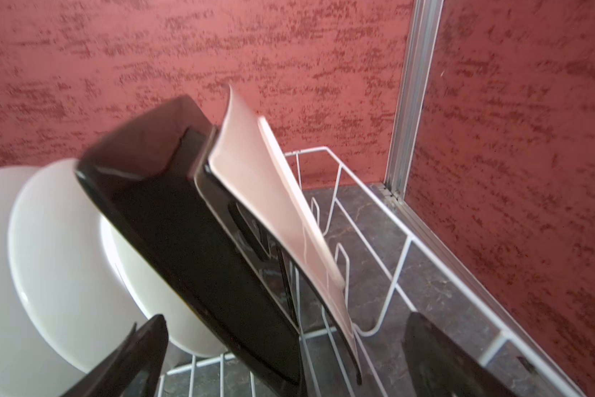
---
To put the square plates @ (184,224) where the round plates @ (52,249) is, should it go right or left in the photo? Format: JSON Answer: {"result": "left"}
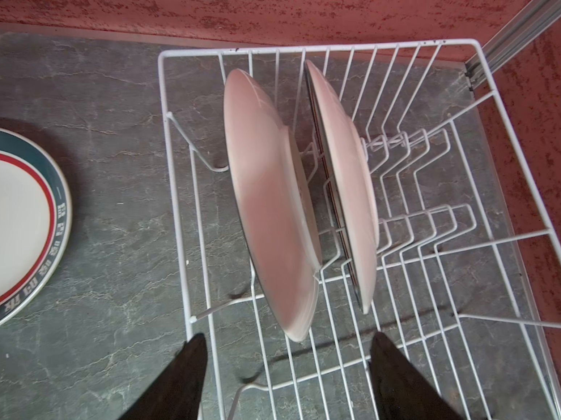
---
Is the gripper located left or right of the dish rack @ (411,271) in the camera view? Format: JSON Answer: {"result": "left"}
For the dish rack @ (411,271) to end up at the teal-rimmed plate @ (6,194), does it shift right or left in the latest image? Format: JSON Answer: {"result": "left"}
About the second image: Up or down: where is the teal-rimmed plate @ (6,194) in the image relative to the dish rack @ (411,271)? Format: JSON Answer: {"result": "up"}
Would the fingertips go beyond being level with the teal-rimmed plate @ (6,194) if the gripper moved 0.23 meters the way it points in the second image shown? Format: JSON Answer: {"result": true}
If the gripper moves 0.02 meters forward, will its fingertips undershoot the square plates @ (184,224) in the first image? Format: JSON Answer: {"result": true}
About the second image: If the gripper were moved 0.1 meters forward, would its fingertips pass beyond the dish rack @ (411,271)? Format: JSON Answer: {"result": false}
